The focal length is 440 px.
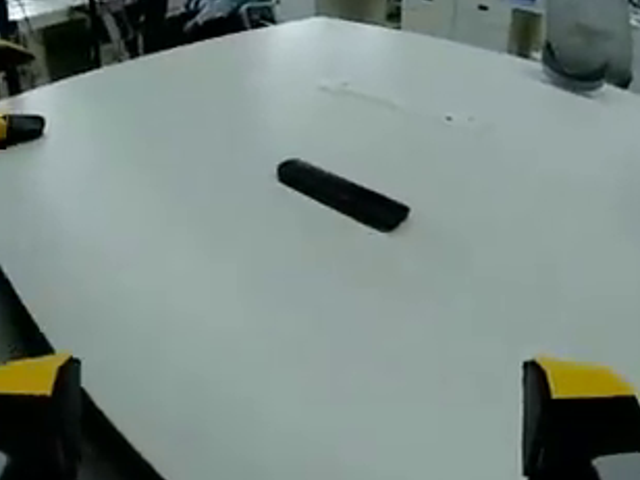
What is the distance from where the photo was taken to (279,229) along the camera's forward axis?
0.403 meters

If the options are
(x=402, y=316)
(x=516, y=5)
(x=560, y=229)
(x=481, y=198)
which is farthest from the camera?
(x=516, y=5)

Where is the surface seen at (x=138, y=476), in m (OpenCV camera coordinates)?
(-0.101, 0.142, 0.212)

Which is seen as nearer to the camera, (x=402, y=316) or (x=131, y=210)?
(x=402, y=316)

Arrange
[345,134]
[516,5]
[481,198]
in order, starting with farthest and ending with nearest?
1. [516,5]
2. [345,134]
3. [481,198]

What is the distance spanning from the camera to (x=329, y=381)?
0.278m

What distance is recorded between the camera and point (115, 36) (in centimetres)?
211.3

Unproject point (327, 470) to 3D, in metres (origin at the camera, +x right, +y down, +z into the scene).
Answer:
(0.005, 0.134, 0.227)

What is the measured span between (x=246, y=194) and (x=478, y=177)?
269mm

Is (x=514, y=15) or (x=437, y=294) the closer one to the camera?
(x=437, y=294)

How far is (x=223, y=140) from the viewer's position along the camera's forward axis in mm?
548

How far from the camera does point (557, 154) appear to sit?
55.0 cm

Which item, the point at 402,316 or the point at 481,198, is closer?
the point at 402,316

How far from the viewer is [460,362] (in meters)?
0.289

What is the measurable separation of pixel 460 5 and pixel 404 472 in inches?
109.90

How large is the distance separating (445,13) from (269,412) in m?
2.797

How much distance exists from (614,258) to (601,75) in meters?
0.634

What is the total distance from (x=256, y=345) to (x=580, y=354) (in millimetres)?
242

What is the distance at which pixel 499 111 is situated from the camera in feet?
2.205

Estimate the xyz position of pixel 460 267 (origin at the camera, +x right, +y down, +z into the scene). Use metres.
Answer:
(0.122, 0.026, 0.369)

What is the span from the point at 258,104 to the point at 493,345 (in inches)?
19.85

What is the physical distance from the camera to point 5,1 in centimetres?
71.3

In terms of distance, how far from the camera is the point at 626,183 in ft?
1.607
